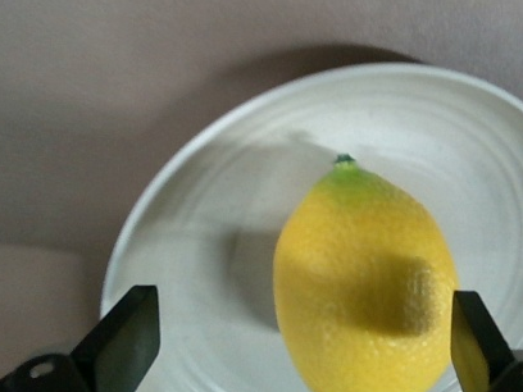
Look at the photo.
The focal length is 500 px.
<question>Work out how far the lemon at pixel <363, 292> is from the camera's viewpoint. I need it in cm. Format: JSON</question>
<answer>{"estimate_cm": 14.9}</answer>
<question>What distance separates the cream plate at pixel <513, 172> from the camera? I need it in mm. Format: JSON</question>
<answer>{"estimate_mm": 204}</answer>
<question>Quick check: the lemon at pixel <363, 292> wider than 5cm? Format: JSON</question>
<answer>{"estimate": true}</answer>
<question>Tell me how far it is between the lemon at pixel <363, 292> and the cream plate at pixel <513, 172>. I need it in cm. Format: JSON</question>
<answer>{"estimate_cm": 9.1}</answer>
